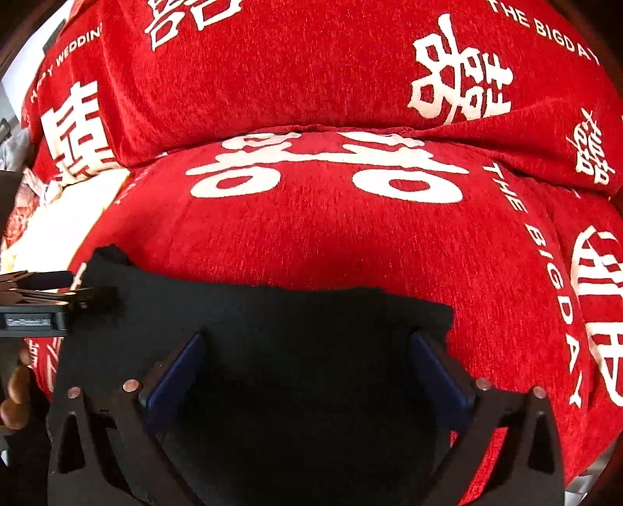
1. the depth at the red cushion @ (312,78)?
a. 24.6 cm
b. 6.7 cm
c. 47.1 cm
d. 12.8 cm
a
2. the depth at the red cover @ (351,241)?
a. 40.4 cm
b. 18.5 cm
b
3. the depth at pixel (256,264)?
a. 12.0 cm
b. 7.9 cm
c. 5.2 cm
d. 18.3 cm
d
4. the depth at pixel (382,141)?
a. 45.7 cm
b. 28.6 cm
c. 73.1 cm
b
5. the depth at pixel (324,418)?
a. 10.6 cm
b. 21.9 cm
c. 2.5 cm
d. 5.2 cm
a
